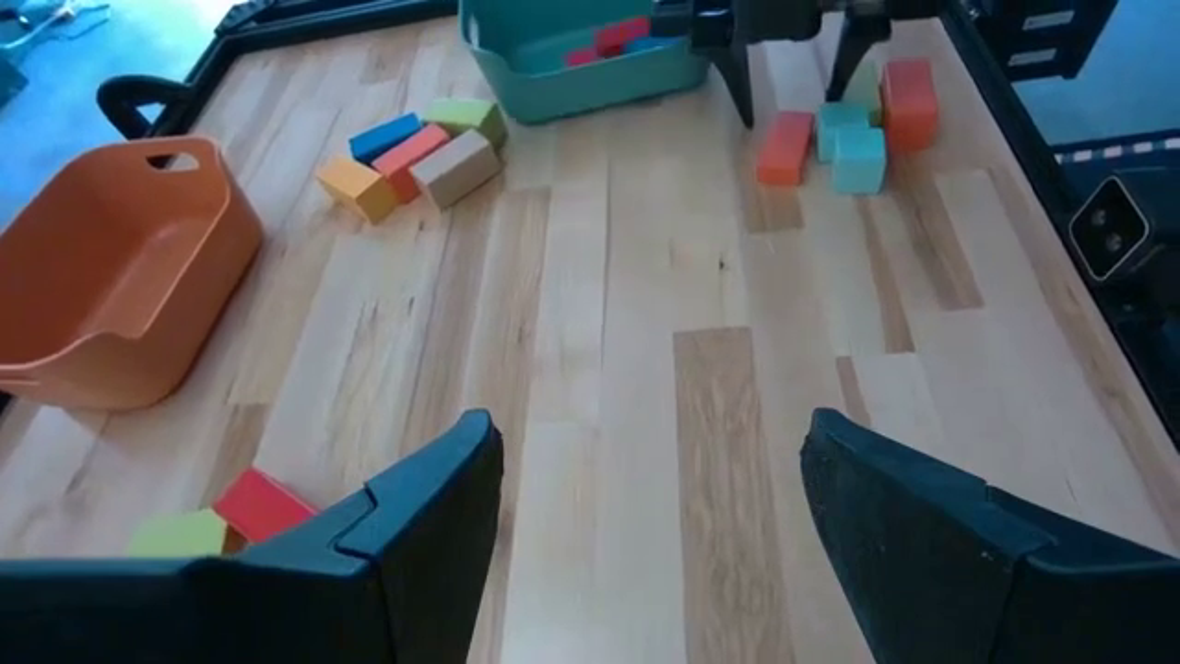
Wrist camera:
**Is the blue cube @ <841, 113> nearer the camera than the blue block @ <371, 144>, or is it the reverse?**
the blue cube

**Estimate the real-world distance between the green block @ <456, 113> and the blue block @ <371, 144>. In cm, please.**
around 7.4 cm

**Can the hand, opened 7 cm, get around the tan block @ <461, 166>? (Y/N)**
Y

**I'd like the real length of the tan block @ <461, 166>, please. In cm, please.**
around 6.3 cm

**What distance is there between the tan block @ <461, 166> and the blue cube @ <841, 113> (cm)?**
around 27.9 cm

